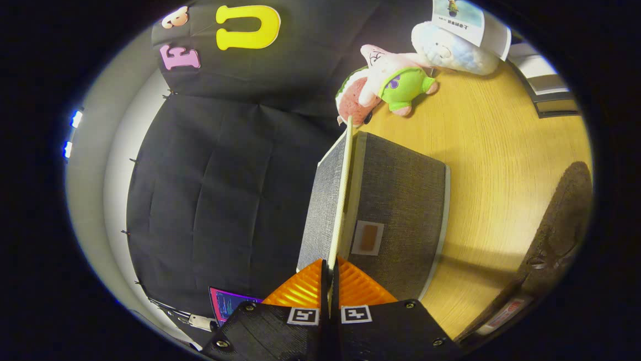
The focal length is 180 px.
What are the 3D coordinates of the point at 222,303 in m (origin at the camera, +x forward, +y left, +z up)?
(0.563, 0.486, -0.657)

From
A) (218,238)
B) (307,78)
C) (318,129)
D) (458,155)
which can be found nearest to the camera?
(458,155)

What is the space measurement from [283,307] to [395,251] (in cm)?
14.8

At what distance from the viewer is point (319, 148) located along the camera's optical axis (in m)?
1.046

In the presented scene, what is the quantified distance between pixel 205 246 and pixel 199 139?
0.708m

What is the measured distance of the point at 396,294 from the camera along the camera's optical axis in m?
0.168

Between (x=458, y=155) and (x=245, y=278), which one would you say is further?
(x=245, y=278)

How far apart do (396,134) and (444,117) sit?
0.514ft

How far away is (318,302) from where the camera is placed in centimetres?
7.7

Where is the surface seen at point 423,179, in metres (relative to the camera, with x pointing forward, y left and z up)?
(0.199, -0.128, 0.002)

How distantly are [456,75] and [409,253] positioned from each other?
1.235ft

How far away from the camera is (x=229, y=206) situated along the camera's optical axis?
2.886 ft

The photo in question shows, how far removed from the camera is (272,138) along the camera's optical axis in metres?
0.989

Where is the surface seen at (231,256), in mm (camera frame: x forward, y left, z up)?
(836, 504, -479)

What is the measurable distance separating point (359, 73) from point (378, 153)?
0.410 m

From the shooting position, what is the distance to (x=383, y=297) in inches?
3.09

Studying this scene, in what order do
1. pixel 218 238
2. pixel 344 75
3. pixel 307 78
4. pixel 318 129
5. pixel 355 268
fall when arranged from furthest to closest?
pixel 318 129 > pixel 218 238 > pixel 307 78 > pixel 344 75 > pixel 355 268

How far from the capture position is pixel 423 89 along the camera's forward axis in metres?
0.287

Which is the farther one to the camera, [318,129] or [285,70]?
[318,129]

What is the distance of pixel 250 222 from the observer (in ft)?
2.928

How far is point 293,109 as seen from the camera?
0.952m

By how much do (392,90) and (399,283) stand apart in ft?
1.280

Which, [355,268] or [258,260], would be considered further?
[258,260]
